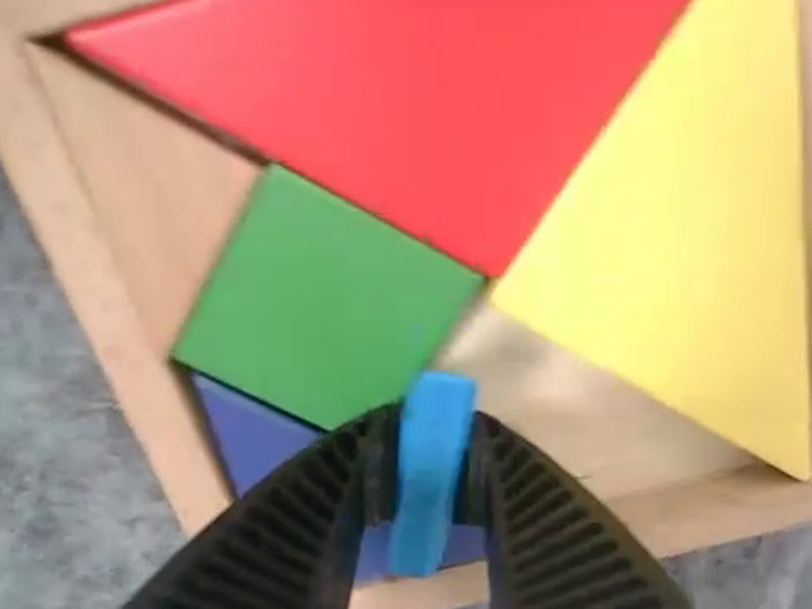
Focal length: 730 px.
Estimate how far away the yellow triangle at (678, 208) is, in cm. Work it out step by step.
Physical span: about 4.4 cm
Opposite edges: (547, 212), (807, 205)
Span in pixels = sqrt((807 - 547)^2 + (212 - 205)^2) = 260 px
Distance from the camera = focal length * physical span / span in pixels = 730 * 4.4 / 260 = 12.4 cm
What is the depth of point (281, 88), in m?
0.106
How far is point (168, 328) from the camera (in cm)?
12.0
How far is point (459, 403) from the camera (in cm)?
12.0
